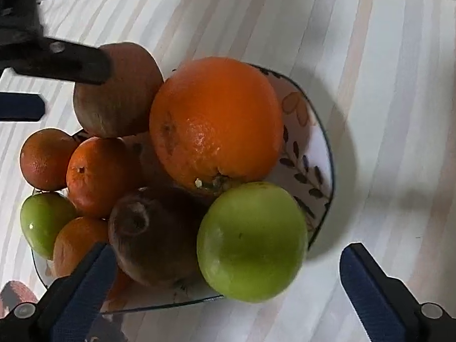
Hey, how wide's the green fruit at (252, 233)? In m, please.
0.051 m
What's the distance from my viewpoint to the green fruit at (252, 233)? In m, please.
0.133 m
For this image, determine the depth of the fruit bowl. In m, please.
0.187 m
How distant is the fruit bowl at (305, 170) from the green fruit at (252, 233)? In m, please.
0.070 m
